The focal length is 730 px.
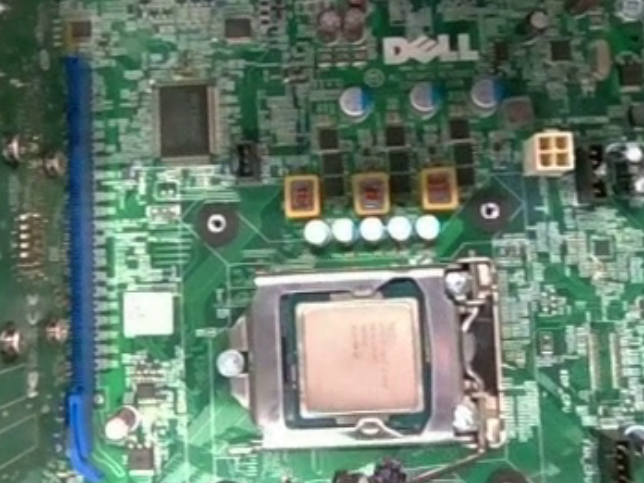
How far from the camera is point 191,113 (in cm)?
20.3

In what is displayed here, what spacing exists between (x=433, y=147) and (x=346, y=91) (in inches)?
1.14

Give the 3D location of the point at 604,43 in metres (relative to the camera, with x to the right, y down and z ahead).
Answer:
(0.079, -0.055, 0.200)

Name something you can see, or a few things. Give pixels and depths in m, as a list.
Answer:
- socket (258, 319): 0.200 m
- motherboard (544, 300): 0.201 m

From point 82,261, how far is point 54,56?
54mm

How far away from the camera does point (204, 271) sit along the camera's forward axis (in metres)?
0.202

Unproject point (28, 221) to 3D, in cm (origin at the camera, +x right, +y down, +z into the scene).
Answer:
(-6.6, -0.5, 16.5)

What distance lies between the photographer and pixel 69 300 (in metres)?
0.190

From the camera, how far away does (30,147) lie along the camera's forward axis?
167mm

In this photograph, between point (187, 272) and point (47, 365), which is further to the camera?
point (187, 272)

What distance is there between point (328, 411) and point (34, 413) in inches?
2.87

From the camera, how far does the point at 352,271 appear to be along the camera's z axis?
0.199 m

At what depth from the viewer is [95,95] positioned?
8.04 inches

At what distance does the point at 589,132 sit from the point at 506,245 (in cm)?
4.0

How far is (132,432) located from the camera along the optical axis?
0.201 metres

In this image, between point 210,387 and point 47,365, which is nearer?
point 47,365

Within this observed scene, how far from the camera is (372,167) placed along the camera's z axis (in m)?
0.203

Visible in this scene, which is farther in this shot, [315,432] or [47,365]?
[315,432]
